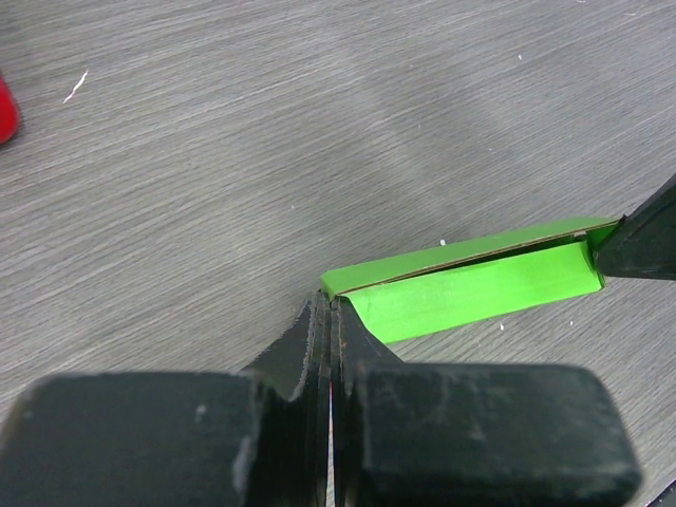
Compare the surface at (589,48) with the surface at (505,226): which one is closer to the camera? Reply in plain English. It looks like the surface at (505,226) is nearer.
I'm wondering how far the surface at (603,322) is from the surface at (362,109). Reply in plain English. About 21.0 cm.
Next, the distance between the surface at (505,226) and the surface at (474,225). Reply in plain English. They're about 2.2 cm apart.
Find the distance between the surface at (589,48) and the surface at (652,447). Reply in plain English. Roughly 29.9 cm in a straight line.
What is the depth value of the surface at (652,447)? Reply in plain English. That's 24.8 cm.
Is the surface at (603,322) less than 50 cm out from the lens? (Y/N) Y
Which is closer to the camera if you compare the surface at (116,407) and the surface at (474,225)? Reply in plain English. Looks like the surface at (116,407).
